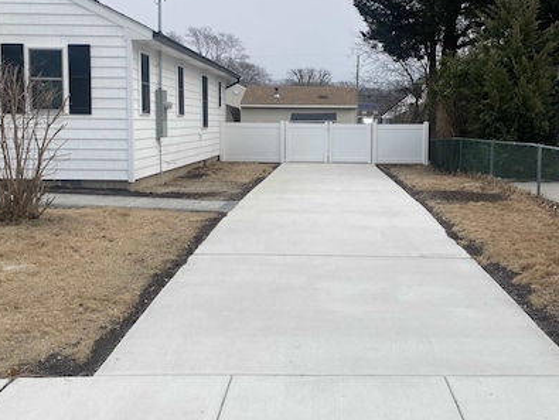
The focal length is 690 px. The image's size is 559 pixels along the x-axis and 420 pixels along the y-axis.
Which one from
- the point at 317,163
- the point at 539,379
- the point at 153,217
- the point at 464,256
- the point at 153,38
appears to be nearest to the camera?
the point at 539,379

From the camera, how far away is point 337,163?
23.7 metres

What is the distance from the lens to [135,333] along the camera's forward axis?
17.1 ft

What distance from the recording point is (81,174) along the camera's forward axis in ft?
44.4

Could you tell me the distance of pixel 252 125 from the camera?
960 inches

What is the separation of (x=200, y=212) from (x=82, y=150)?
378cm

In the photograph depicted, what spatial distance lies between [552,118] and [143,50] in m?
9.75

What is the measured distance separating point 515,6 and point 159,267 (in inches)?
496

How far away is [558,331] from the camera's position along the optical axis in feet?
16.7

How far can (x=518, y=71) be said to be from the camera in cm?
1572

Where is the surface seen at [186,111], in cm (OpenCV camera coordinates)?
(-245, -263, 1839)

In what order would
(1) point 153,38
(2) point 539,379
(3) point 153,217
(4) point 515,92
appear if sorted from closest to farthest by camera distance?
(2) point 539,379, (3) point 153,217, (1) point 153,38, (4) point 515,92

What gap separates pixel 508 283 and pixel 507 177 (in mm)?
8223

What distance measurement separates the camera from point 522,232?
872cm

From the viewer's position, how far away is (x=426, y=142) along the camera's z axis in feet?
78.0

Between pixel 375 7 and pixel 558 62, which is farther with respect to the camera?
pixel 375 7

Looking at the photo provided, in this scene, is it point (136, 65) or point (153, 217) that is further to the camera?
point (136, 65)

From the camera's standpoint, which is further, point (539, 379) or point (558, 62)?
point (558, 62)

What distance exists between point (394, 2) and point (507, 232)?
57.7 feet

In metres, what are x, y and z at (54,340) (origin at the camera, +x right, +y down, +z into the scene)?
(-1.55, 0.90, 4.97)

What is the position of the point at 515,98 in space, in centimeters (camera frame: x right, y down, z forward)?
(557, -264, 1570)

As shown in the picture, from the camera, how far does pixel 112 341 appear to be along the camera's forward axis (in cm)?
504

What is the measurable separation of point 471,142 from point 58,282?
12546 mm
